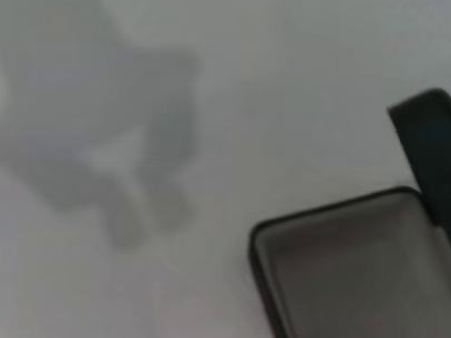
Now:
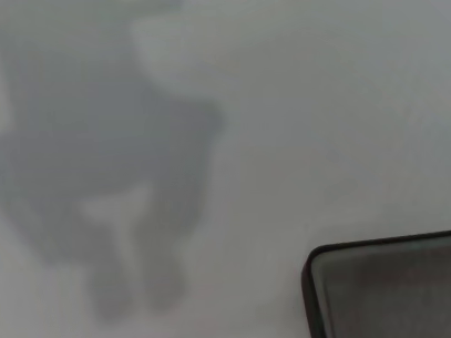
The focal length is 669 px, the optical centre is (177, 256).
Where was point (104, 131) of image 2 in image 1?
[67, 130]
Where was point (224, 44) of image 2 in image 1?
[171, 44]
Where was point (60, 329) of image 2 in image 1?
[40, 310]
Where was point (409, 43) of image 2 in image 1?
[339, 28]
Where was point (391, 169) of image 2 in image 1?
[332, 140]
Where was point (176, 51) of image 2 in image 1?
[128, 54]
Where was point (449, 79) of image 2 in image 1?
[378, 55]
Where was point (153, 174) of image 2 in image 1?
[115, 164]
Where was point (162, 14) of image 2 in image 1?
[112, 23]
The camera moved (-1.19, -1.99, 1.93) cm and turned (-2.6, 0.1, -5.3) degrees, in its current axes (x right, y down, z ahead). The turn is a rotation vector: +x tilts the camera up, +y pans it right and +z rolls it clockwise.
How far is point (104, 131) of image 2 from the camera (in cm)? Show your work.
In image 1: (67, 130)
Lens distortion: small
With the camera's turn undone = (67, 130) rotated by (2.6, -0.1, 5.3) degrees = (78, 88)
Parallax in y = 88 - 131 = -43 px
Pixels from centre = 88 - 256 = -168 px
Depth = (focal length · move down - pixels from centre · move ahead) / parallax = (669 · (-1.99) - (-168) · 1.93) / (-43) = (-1331.31 - (-324.24)) / (-43) = -1007.07 / (-43) = 23.4 cm
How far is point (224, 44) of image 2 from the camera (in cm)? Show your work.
In image 1: (171, 44)
Lens distortion: small
With the camera's turn undone = (171, 44) rotated by (2.6, -0.1, 5.3) degrees = (191, 10)
Parallax in y = 10 - 44 = -34 px
Pixels from centre = 10 - 256 = -246 px
Depth = (focal length · move down - pixels from centre · move ahead) / parallax = (669 · (-1.99) - (-246) · 1.93) / (-34) = (-1331.31 - (-474.78)) / (-34) = -856.53 / (-34) = 25.2 cm
